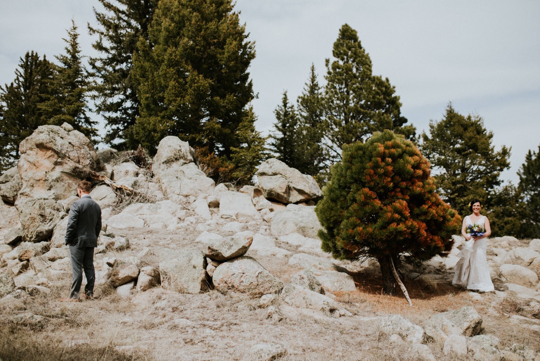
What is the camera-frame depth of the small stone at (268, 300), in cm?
552.7
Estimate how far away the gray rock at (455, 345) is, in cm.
424.6
